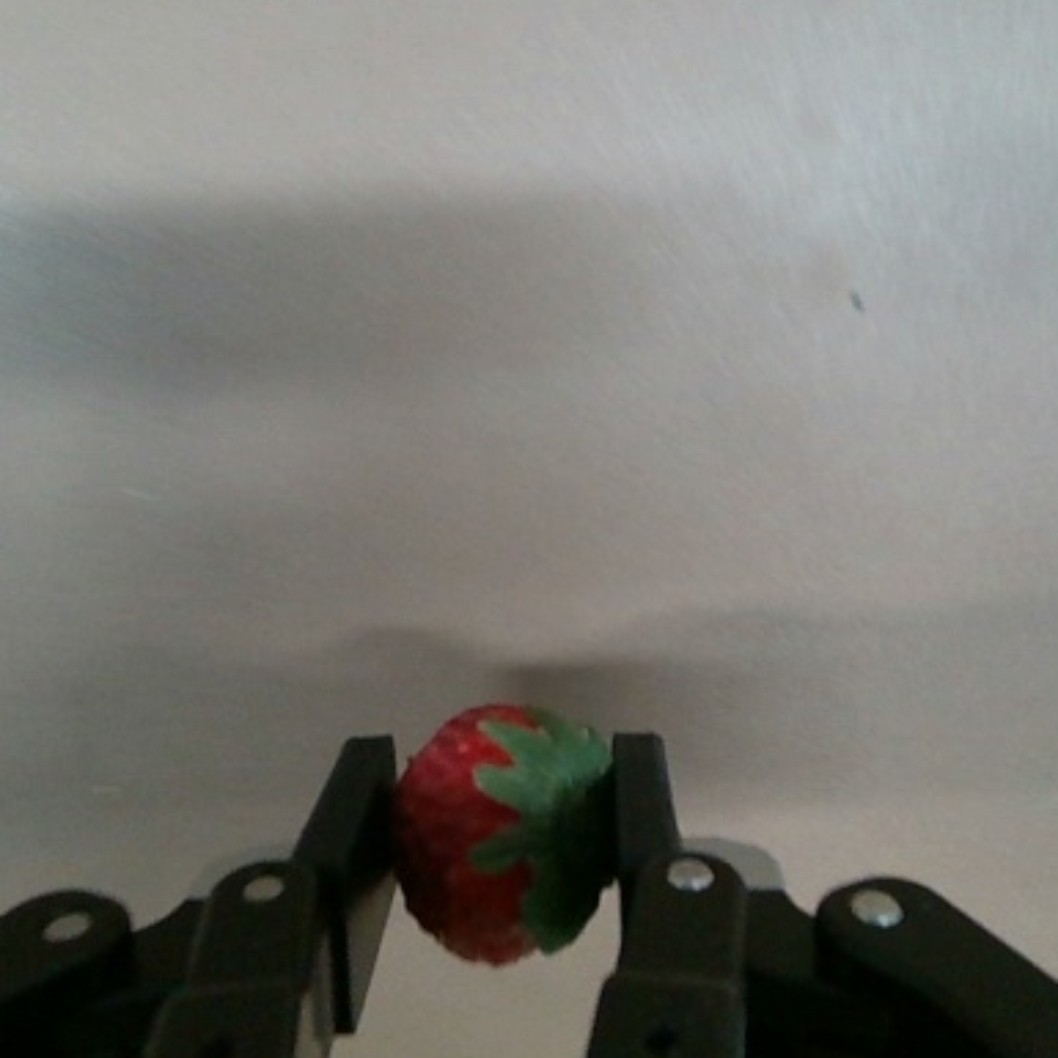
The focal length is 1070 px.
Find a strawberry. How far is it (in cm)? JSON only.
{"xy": [479, 875], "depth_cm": 13.7}
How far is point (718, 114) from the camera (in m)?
0.169
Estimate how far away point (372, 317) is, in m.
0.175
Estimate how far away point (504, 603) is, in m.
0.184
